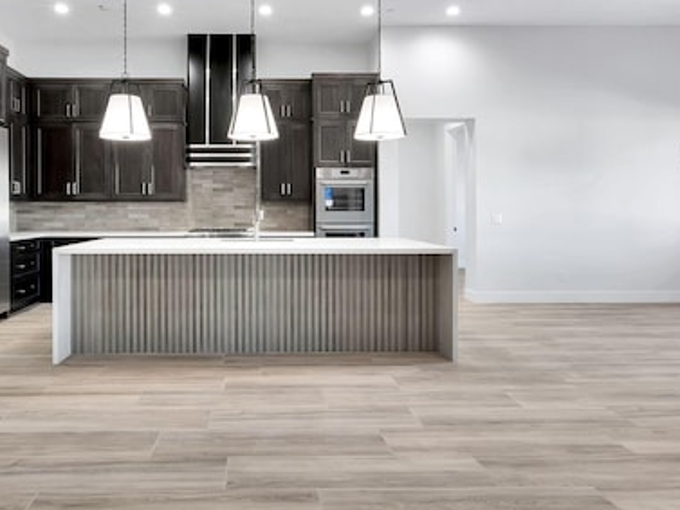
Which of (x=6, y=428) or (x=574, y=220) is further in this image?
(x=574, y=220)

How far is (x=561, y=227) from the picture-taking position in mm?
7408

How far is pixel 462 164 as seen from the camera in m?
10.4

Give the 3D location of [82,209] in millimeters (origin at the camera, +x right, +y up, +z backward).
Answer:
(-3229, 558, -7182)

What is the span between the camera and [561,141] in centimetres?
733

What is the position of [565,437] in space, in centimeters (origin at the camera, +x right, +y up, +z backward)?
(105, -86, -314)

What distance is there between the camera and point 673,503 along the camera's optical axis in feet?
8.23

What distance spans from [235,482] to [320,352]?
2.20 meters

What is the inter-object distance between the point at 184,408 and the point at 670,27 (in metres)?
7.13

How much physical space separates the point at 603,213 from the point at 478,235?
148cm

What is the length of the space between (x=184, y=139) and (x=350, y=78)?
2104mm

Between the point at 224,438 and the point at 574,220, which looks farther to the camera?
the point at 574,220

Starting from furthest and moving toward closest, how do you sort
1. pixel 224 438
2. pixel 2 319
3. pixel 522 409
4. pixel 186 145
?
pixel 186 145
pixel 2 319
pixel 522 409
pixel 224 438

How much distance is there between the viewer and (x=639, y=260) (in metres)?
7.55

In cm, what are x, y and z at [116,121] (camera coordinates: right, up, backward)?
(-146, 87, -374)

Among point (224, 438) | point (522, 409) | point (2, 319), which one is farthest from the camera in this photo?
point (2, 319)

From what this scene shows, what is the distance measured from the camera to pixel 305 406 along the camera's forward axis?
341cm

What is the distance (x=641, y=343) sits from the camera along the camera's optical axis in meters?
5.37

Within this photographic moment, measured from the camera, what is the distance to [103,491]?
2.31 meters

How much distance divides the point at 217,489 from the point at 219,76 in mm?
5608

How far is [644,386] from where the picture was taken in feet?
13.4

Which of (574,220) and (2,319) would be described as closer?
(2,319)

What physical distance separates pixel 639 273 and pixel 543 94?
7.67 ft
